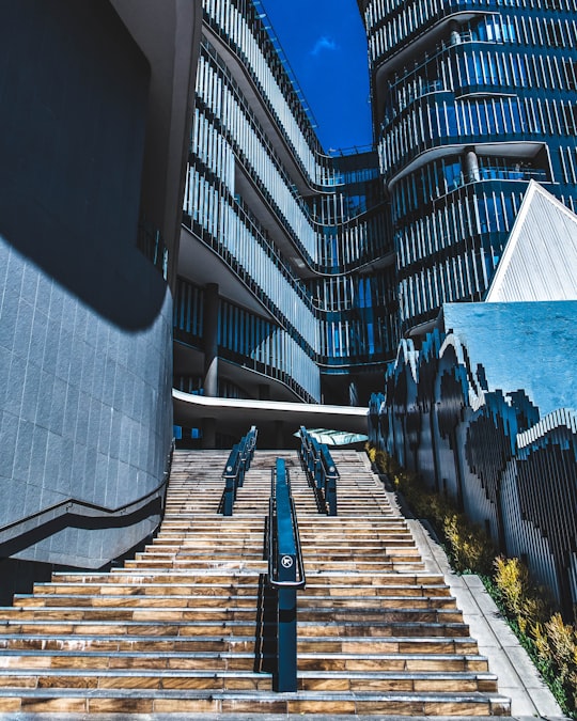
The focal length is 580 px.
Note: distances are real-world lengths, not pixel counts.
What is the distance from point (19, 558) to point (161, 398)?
5.47m

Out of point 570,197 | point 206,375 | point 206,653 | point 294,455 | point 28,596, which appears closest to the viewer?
point 206,653

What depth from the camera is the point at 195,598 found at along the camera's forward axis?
6742 mm

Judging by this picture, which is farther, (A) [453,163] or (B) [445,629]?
(A) [453,163]

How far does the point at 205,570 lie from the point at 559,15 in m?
49.1

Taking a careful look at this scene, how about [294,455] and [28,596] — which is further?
[294,455]

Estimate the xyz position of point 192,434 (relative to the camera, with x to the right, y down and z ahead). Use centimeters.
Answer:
(-533, 411, 3238)

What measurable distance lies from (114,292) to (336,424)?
79.1ft

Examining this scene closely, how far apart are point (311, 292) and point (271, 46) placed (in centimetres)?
1828

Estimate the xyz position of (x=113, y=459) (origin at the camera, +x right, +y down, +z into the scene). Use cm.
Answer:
(-284, 161, 945)

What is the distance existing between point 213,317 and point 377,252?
19.9m

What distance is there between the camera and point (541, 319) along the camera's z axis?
39.1ft

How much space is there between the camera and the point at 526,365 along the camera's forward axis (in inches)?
423

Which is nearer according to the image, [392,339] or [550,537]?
[550,537]

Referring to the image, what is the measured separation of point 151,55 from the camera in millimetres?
12258

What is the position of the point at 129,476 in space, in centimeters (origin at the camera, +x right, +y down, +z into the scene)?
(-272, 199, 995)

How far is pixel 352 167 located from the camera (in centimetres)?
5216

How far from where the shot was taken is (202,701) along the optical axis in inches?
191

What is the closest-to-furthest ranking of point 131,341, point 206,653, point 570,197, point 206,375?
point 206,653
point 131,341
point 206,375
point 570,197

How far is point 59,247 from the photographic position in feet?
27.5

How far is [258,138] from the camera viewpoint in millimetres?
38062

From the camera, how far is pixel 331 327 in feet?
153

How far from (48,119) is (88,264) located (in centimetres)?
214
